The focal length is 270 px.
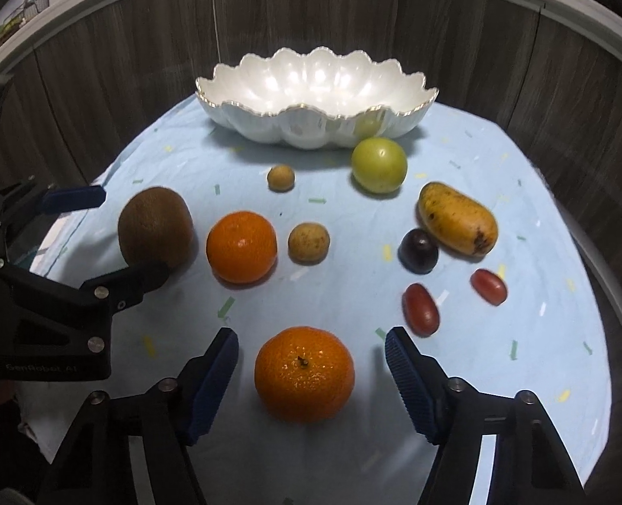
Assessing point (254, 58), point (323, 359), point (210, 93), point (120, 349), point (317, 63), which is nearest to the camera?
point (323, 359)

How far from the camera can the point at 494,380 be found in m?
0.120

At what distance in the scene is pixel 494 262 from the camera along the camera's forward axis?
0.574 feet

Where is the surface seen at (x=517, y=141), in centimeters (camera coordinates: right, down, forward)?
(38.1, -21.0, 35.2)

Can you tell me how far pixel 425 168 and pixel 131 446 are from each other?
0.334 m

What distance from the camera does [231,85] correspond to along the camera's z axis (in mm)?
305

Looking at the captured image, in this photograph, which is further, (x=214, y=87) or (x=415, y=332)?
(x=214, y=87)

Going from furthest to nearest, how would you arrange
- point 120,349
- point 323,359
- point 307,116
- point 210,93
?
point 210,93 > point 307,116 > point 120,349 > point 323,359

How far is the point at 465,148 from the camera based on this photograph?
28.4 cm

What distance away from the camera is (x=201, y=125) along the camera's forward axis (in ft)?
0.992

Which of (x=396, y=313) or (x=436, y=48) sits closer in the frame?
(x=396, y=313)

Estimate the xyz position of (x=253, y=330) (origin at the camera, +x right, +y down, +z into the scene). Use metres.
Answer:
(-0.033, 0.045, 0.146)

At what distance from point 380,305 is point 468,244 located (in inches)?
3.04

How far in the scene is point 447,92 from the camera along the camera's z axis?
1.498ft

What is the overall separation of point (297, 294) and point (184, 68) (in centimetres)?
53.8

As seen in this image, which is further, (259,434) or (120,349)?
(120,349)

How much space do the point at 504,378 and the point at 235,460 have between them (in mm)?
163

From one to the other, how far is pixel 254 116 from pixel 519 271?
0.828ft

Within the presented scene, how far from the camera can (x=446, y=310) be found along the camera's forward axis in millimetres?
153

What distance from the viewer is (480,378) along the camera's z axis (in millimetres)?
122

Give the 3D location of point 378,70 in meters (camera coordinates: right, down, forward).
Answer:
(0.100, -0.274, 0.322)

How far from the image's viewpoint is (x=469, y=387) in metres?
0.067

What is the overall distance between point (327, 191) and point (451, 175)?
0.454 ft
